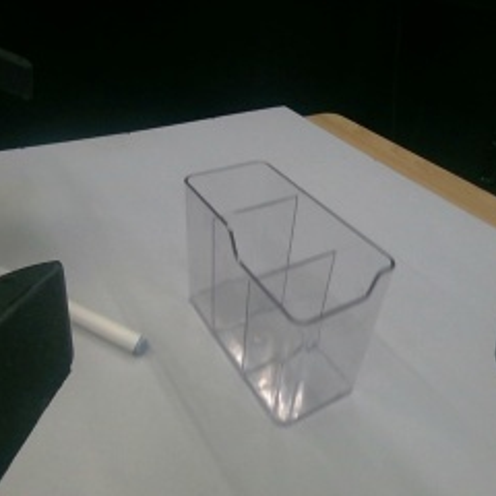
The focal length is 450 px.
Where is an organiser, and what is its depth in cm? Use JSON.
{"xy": [288, 273], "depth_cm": 25.3}
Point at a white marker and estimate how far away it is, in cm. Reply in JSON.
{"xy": [112, 331], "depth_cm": 29.6}
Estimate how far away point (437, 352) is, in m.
0.311
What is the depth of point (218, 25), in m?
0.981
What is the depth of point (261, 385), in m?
0.262
